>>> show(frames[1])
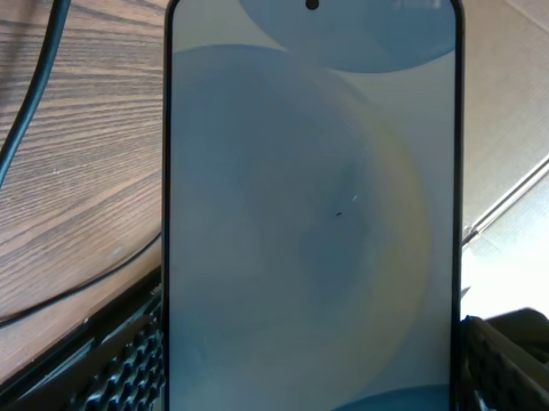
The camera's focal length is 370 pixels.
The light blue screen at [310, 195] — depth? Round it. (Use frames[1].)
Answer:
around 10 cm
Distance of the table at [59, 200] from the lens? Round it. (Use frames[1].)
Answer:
around 22 cm
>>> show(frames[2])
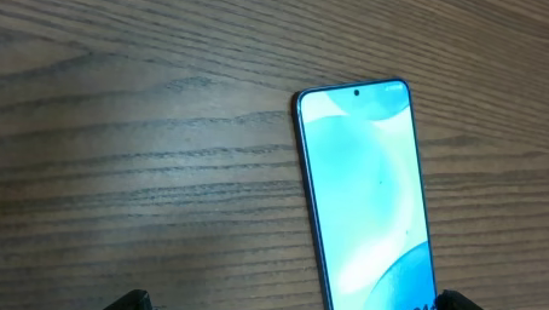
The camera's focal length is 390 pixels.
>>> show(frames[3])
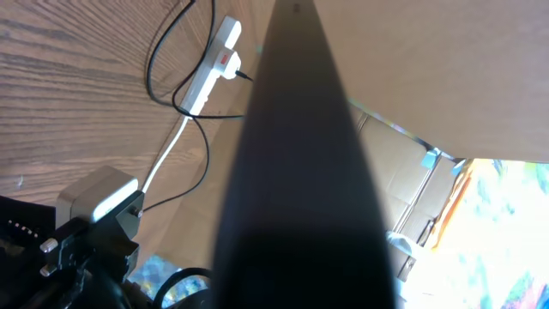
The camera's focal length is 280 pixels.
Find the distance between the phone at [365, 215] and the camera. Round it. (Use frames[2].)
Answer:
around 22 cm
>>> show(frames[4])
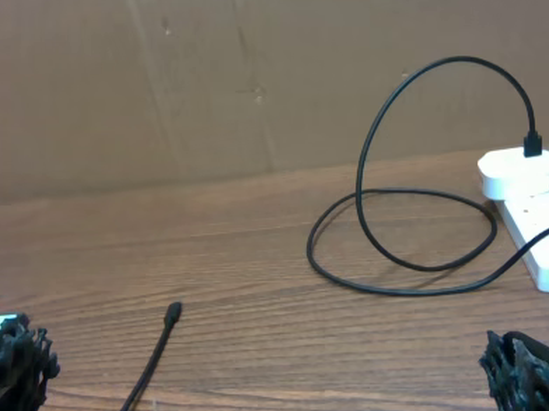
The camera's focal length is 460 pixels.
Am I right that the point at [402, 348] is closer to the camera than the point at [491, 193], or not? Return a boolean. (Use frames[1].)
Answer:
true
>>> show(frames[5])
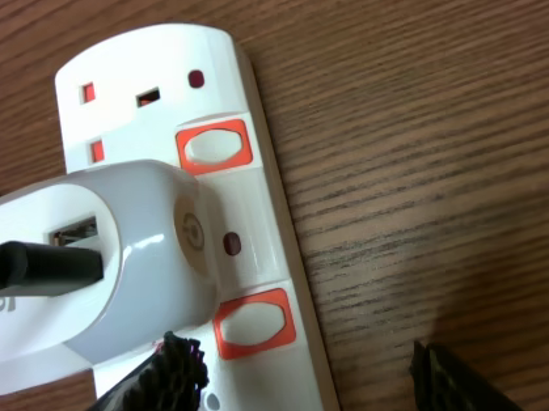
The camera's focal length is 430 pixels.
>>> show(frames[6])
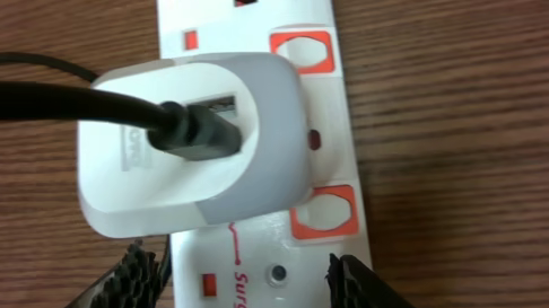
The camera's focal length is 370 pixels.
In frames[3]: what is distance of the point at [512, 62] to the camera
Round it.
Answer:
around 39 cm
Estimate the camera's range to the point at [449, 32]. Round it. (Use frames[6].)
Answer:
around 14 cm
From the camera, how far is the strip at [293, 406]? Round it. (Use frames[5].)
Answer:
around 11 cm
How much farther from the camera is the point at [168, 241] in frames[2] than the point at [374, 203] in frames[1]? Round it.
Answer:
10 cm
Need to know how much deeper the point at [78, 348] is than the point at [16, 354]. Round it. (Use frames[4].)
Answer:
around 32 cm
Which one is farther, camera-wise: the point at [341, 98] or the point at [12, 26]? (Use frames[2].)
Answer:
the point at [341, 98]
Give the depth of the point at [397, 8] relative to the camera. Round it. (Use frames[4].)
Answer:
around 52 cm
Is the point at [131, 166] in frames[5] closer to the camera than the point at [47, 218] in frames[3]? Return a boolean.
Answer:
true
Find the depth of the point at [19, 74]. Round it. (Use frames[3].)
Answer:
around 20 cm
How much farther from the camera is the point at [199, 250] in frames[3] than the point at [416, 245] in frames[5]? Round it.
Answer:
89 cm
